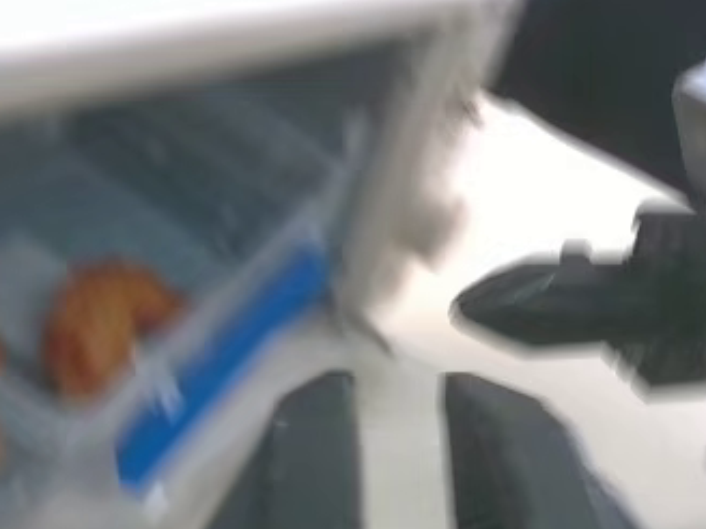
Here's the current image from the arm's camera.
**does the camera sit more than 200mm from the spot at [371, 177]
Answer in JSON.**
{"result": true}

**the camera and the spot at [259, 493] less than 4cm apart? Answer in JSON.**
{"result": false}

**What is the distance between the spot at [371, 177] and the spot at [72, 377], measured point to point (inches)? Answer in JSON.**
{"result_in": 5.8}

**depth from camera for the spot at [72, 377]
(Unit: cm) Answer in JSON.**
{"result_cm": 27.4}

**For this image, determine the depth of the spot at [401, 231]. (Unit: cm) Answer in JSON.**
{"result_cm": 37.4}

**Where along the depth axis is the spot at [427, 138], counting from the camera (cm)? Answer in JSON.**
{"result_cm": 34.2}

